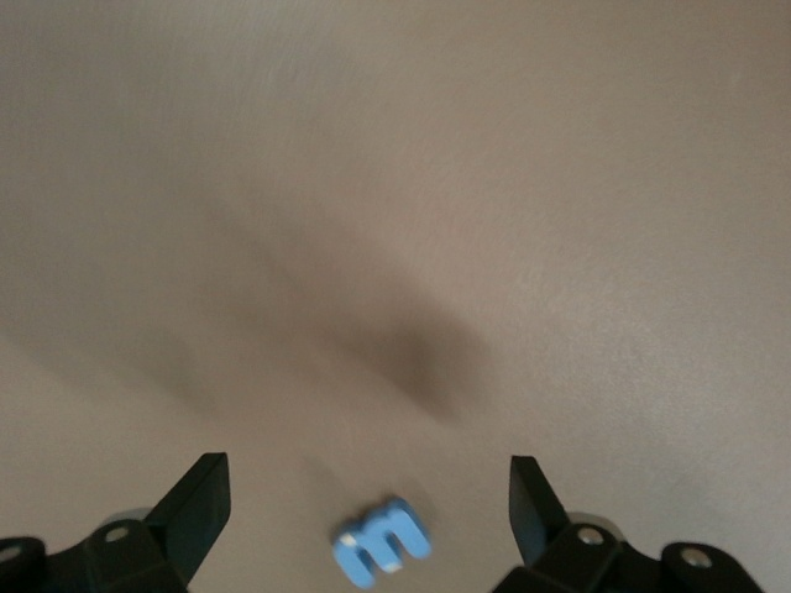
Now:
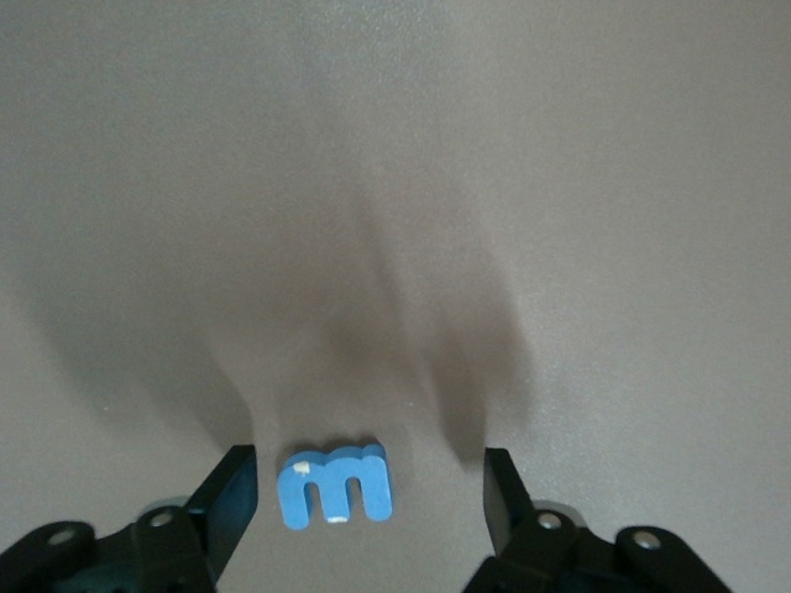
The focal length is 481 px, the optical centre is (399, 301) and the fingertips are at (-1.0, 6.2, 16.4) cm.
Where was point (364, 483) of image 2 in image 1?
[399, 534]
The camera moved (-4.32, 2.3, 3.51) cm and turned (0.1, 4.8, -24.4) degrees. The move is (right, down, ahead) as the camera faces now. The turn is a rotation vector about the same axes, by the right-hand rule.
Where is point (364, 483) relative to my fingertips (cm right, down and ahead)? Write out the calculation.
Same point in image 1: (399, 534)
Lens distortion: small
Without the rotation = (399, 534) rotated by (-0.1, -4.8, 24.4) degrees = (262, 508)
Parallax in x = 262 - 364 = -102 px
Pixels from centre = 262 - 399 = -137 px
Depth = (focal length × move right - pixels from centre × move ahead) / parallax = (481 × (-4.32) - (-137) × 3.51) / (-102) = (-2077.92 - (-480.87)) / (-102) = -1597.05 / (-102) = 15.7 cm
Right of the camera = (x - centre x) × depth / focal length = (364 - 399) × 15.7 / 481 = -1.1 cm
Down from the camera = (y - centre y) × depth / focal length = (483 - 301) × 15.7 / 481 = 5.9 cm
From the fingertips = (right, down, depth) - fingertips = (-1.1, 5.9, 15.7) - (-1.0, 6.2, 16.4) = (-0.1, -0.3, -0.7) cm
Would closing now pinch that exact spot? yes
